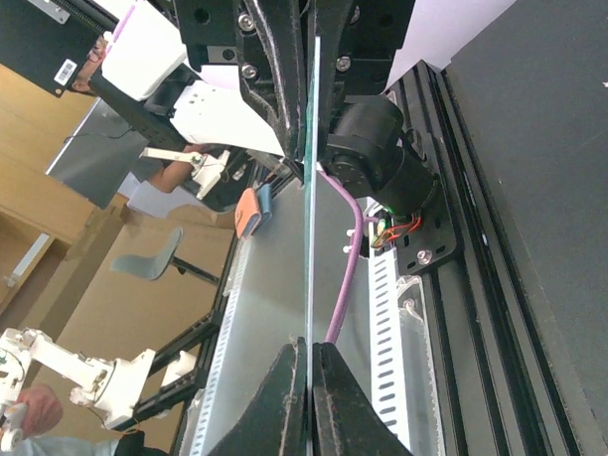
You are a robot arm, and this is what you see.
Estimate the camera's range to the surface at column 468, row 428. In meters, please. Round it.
0.3 meters
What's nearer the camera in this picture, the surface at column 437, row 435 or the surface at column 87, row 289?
the surface at column 437, row 435
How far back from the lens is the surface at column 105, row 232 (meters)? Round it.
3.3 meters
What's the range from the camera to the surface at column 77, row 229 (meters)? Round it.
3.1 meters
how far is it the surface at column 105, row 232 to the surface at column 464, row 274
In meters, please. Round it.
3.5 meters
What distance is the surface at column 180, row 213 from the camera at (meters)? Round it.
3.5 meters
